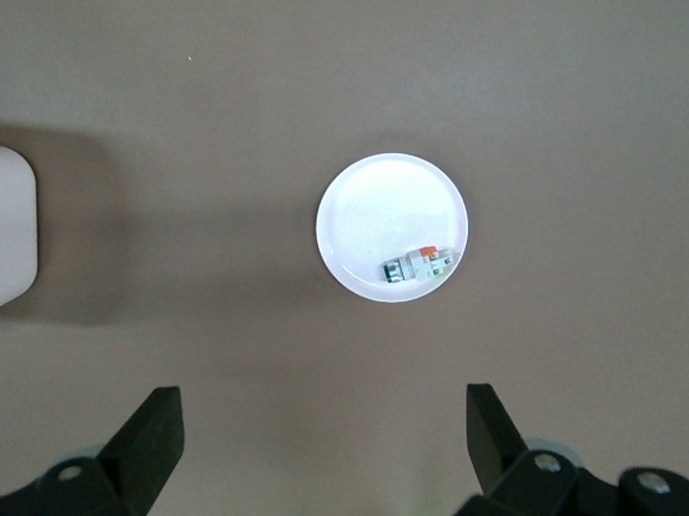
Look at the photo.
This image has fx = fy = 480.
how wide the pink plate is? Answer in mm. Leave out the unit. -> 187
Depth of the pink plate from the viewer? Answer in mm. Leave out the unit. -> 600
